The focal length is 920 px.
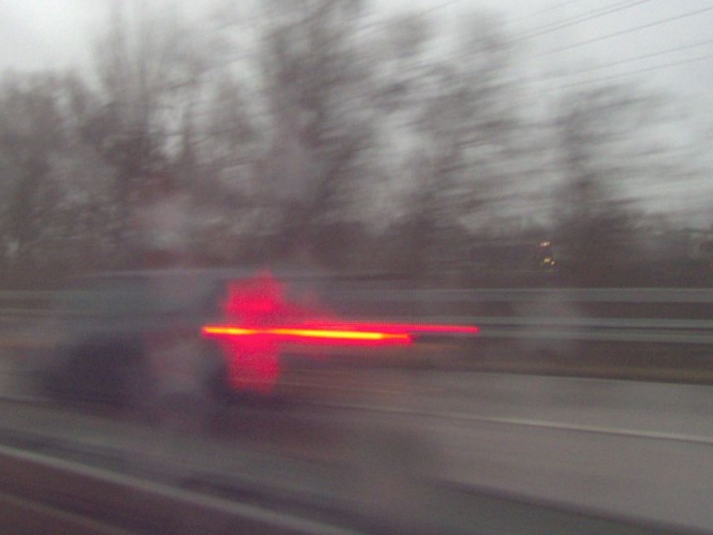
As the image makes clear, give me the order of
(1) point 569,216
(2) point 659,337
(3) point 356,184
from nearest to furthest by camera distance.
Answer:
1. (2) point 659,337
2. (1) point 569,216
3. (3) point 356,184

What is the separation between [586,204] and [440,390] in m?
13.1

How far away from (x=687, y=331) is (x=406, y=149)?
989cm

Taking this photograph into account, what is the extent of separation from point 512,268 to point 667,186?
3450 millimetres

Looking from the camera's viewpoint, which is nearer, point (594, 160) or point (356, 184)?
point (594, 160)

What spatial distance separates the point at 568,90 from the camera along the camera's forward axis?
17.5m

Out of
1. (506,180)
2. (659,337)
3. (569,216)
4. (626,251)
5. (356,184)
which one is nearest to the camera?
(659,337)

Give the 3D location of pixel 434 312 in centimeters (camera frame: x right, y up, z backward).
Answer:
(54, -31, -671)

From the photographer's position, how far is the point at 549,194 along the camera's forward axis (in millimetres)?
17455

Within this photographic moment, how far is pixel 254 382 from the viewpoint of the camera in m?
7.45

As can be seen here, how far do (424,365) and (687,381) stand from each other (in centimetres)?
712

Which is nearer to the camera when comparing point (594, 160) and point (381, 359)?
point (381, 359)

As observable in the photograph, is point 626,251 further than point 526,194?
No

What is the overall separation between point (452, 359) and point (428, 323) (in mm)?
302

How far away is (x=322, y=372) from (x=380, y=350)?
1.67 feet

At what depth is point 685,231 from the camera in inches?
652

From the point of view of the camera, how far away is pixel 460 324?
662 centimetres

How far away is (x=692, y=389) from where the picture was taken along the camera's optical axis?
42.1 feet

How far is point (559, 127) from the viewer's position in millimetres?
18029

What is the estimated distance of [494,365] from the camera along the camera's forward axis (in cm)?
698

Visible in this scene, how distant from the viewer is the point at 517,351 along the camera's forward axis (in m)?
7.32

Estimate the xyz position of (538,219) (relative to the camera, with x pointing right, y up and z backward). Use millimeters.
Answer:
(3487, 907, -18527)

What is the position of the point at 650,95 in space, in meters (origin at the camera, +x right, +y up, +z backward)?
(5.06, 2.91, -16.81)
